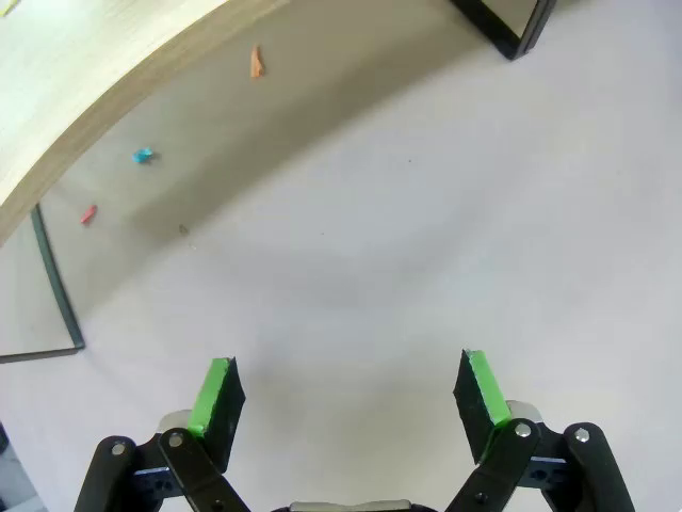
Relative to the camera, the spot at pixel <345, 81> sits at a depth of 25.2cm.
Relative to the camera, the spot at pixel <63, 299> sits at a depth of 27.0cm.
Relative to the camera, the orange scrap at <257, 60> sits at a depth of 26.3cm.
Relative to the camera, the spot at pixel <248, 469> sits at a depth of 24.2cm.
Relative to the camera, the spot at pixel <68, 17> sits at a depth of 10.1cm.
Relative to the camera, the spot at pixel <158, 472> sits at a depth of 8.5cm.
